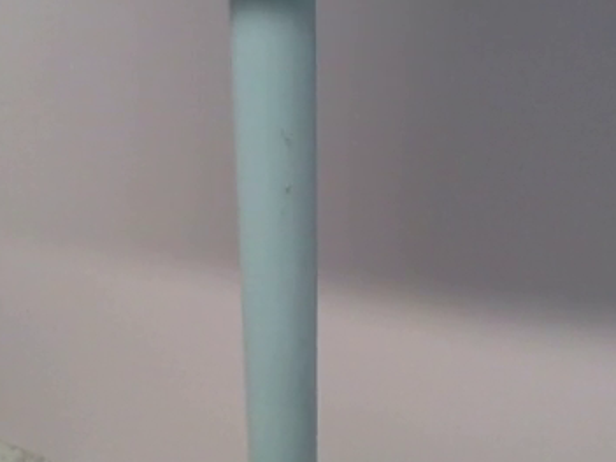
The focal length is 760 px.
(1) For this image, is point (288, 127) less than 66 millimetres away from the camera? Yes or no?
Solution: no
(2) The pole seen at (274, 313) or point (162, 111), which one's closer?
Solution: the pole seen at (274, 313)
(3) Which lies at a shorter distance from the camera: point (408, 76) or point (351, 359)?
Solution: point (408, 76)
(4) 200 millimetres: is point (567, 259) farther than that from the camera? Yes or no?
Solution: yes
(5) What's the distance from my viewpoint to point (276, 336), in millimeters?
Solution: 176 millimetres
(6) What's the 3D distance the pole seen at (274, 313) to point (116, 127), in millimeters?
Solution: 410 millimetres
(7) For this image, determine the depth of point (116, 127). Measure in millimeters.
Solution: 552 millimetres
